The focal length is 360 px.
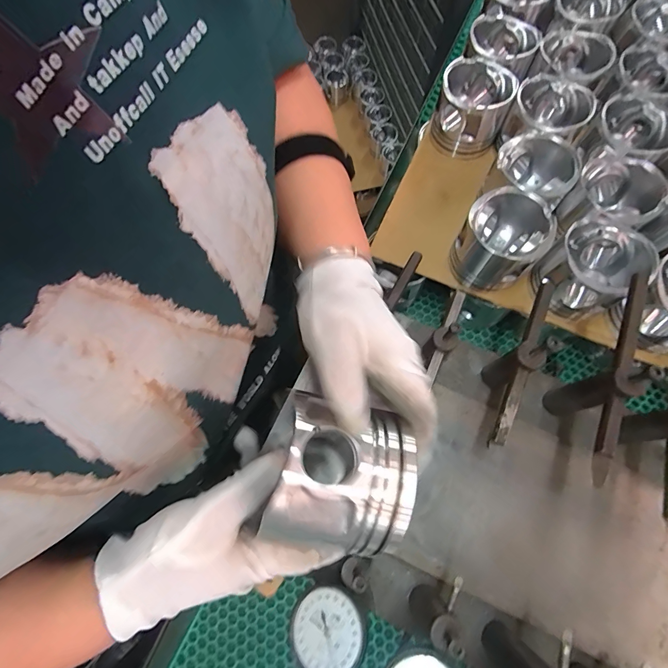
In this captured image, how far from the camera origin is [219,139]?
0.523 feet

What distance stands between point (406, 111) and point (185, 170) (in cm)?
122.2

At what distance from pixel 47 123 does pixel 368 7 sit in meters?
1.620

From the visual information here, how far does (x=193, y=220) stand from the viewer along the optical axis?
157 millimetres

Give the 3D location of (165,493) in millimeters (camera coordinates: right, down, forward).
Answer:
(-113, 106, 242)

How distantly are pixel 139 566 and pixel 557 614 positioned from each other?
0.983 feet

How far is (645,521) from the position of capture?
30.2cm

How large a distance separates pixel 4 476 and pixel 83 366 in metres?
0.044

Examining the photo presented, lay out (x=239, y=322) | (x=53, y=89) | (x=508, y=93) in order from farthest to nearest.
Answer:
(x=508, y=93)
(x=239, y=322)
(x=53, y=89)

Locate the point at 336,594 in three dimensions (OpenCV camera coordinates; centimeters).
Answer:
(0.2, 18.6, 26.0)

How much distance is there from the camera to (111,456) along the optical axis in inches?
6.10

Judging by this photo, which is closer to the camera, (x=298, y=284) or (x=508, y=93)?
(x=298, y=284)

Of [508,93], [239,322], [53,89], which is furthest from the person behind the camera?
[508,93]

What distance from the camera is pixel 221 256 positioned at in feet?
0.555

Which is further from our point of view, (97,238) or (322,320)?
(322,320)

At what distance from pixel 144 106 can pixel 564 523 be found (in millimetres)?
393

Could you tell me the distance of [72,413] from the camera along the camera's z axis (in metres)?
0.141

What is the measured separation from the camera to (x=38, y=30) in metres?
0.120

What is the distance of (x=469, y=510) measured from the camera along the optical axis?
301 mm

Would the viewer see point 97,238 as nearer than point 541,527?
Yes

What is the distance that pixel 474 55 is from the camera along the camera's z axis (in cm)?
44.3

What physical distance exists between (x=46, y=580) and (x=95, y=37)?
0.258 metres

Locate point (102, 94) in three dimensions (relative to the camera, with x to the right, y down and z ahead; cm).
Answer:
(-8.2, -8.5, 12.9)
